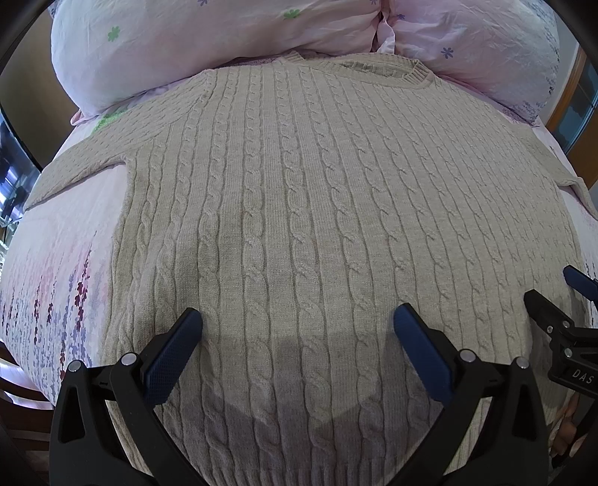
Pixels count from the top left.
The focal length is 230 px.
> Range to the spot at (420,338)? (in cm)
8.1 centimetres
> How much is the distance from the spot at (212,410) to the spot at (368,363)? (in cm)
8.3 centimetres
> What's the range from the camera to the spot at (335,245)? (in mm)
127 millimetres
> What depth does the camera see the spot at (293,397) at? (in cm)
9.4 centimetres
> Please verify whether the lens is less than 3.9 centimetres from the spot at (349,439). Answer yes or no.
no
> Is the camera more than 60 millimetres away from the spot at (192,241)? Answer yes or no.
yes
